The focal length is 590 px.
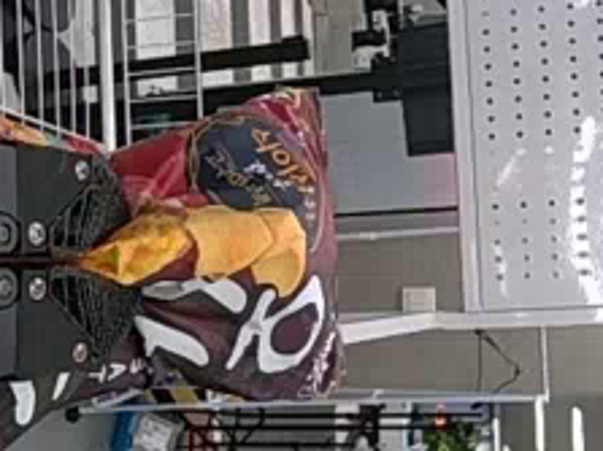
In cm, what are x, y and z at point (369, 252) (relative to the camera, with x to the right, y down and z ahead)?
(26.3, 10.6, 225.6)

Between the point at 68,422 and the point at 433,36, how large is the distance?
170.6cm

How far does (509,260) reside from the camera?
54.0cm

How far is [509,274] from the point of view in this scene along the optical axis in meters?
0.540

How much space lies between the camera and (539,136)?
53.9 cm

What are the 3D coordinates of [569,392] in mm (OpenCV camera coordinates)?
(958, 600, 2013)

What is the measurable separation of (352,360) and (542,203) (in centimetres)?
175.2

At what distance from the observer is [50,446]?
1923 mm

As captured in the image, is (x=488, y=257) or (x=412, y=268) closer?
(x=488, y=257)

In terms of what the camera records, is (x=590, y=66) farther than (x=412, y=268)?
No

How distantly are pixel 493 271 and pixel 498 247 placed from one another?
23 mm

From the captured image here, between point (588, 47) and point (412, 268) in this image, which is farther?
point (412, 268)

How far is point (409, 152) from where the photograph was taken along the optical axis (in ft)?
5.298

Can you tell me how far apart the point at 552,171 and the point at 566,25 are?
0.447 ft

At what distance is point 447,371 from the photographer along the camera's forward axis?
211.4 centimetres

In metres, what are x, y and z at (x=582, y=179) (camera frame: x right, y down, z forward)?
(0.260, -0.042, 0.529)

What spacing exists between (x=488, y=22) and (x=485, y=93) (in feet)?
0.213

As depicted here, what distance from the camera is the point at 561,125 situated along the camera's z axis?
1.758ft

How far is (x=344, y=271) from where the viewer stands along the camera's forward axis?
2.267 m

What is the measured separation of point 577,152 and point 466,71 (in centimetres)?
12.7

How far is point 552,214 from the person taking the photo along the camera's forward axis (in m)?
0.533
